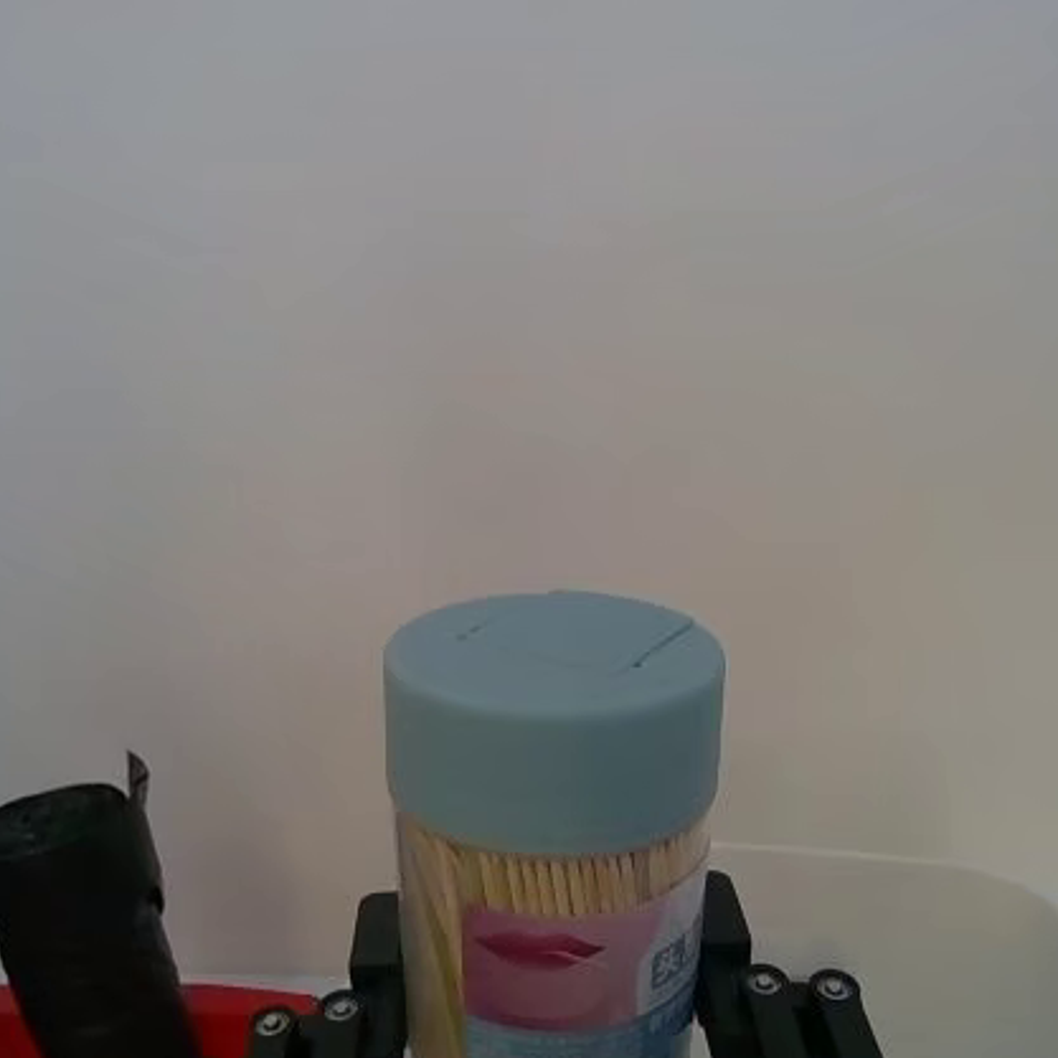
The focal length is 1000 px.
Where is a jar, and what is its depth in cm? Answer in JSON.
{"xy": [554, 721], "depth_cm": 11.1}
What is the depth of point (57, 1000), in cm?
29.1
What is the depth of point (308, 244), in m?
0.321
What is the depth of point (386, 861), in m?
0.426
